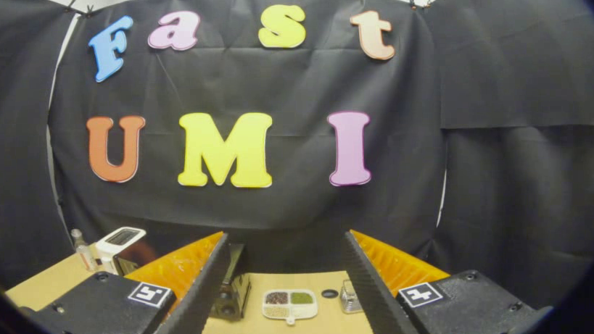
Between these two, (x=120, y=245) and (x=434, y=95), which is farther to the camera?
(x=434, y=95)

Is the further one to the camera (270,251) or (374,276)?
(270,251)

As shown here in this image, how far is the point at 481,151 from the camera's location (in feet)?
2.050

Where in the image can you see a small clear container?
[349,298]

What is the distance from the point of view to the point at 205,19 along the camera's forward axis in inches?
27.97

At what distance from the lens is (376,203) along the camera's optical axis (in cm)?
85.1

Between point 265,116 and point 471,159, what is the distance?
78.7 cm

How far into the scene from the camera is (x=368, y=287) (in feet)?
0.318

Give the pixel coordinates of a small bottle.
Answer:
(81, 250)

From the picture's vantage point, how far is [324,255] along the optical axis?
86.1 cm

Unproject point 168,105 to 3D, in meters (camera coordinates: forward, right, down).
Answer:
(0.766, -0.491, -0.260)

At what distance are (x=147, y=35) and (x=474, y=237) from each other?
5.283 feet

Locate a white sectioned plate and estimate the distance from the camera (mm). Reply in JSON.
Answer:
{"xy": [290, 305], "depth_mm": 576}

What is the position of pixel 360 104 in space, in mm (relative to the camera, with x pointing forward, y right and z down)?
(799, 234, -255)

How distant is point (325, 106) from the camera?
2.650 ft

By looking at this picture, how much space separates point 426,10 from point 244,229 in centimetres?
134.9

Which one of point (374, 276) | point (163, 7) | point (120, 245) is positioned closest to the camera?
point (374, 276)

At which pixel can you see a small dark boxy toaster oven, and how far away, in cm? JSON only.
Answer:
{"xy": [231, 297], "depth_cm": 44.9}

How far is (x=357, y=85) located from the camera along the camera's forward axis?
79.6 cm

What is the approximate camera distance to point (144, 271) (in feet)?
0.285

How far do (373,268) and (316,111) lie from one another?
2.496 ft
